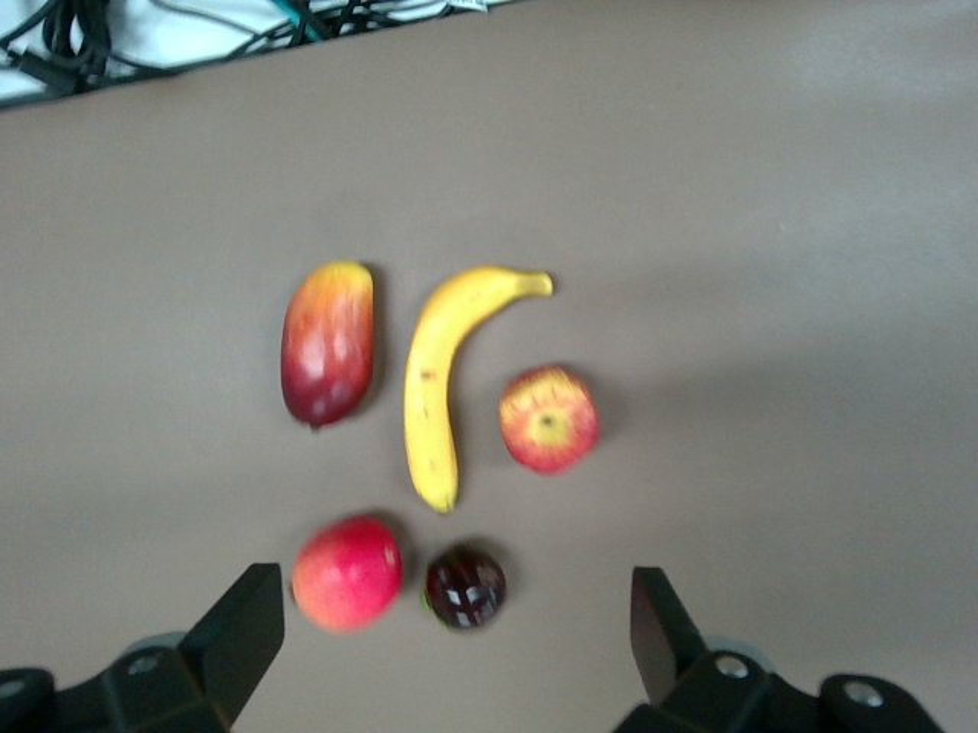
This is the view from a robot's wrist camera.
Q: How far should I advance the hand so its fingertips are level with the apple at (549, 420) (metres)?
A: 0.22m
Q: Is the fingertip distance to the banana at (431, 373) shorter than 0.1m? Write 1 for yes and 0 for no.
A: 0
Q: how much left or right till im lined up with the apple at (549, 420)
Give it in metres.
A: Right: 0.05m
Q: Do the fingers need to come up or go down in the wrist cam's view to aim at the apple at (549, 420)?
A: Up
